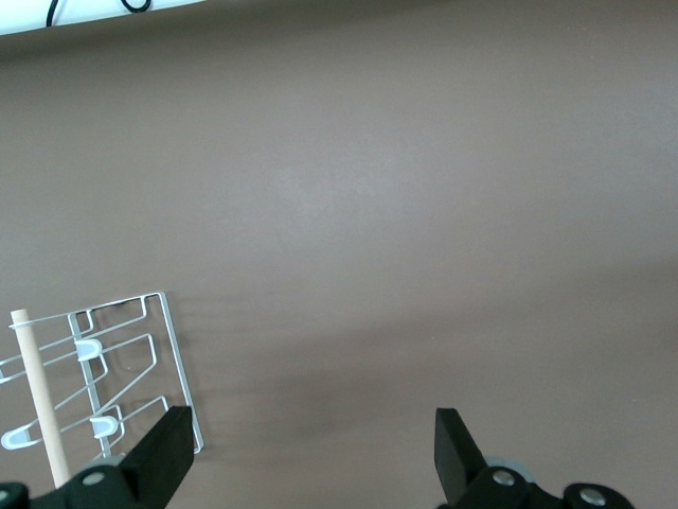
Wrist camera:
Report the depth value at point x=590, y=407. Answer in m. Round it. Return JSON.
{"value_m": 0.56}

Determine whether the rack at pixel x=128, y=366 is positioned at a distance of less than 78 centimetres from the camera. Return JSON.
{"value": true}

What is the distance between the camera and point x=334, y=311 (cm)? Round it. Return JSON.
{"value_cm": 56}

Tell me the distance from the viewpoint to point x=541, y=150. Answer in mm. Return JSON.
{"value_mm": 552}

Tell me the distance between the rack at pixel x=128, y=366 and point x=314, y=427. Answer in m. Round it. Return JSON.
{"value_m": 0.27}

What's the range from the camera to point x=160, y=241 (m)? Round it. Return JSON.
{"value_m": 0.56}

